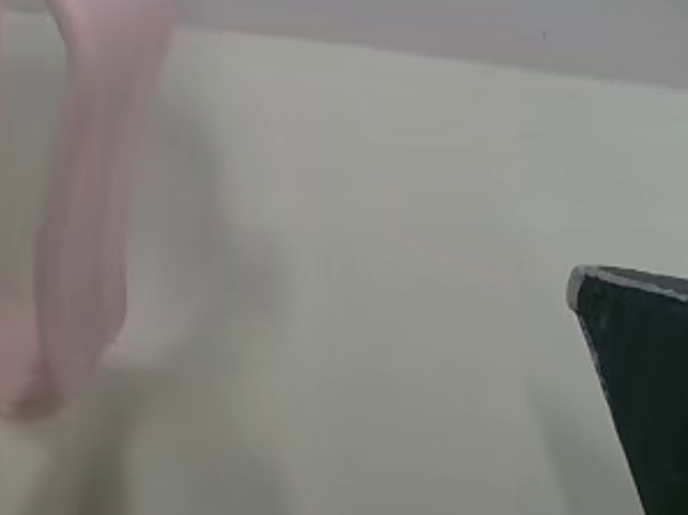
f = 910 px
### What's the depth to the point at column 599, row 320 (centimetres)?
10.4 centimetres

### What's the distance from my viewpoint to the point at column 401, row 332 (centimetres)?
17.6 centimetres

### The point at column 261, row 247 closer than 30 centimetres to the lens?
yes

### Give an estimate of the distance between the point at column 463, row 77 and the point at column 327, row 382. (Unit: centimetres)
12.7 centimetres

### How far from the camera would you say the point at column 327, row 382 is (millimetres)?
162 millimetres

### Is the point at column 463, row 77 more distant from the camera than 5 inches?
yes

